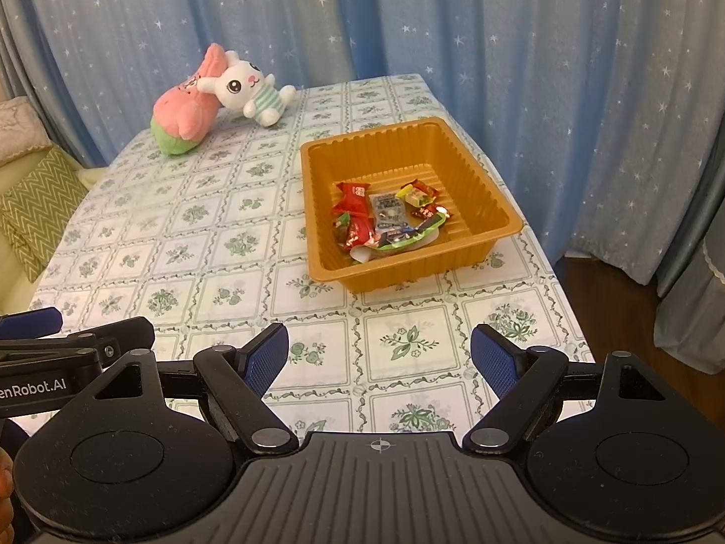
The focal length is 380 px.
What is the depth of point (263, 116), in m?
0.69
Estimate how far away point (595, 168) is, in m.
1.03
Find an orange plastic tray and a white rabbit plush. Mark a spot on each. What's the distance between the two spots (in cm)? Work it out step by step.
Orange plastic tray: pixel (476, 165), depth ≈ 42.6 cm
White rabbit plush: pixel (249, 90), depth ≈ 66.1 cm
Difference across the image ≈ 42.2 cm
Depth difference = 66.1 - 42.6 = 23.5 cm
Straight-line distance = √(difference across the image² + depth difference²) = √(42.2² + 23.5²) = 48.3 cm
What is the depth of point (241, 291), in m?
0.41
